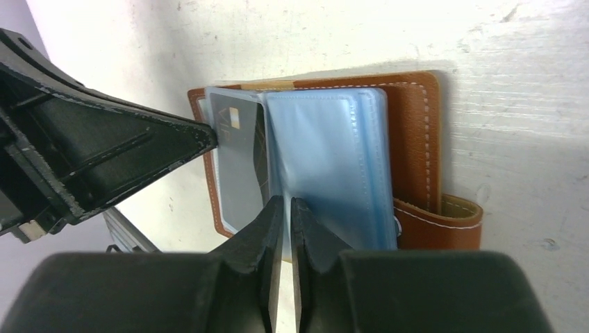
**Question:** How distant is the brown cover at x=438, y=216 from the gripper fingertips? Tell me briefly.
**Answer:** Estimated at 7.4cm.

